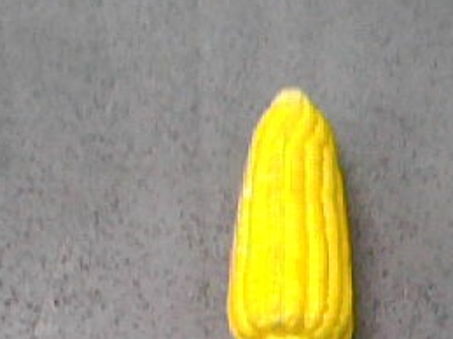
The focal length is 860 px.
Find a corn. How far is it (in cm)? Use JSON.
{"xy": [291, 310], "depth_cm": 32.9}
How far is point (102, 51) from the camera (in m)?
0.551
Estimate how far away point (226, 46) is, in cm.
55.5
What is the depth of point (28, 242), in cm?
42.1
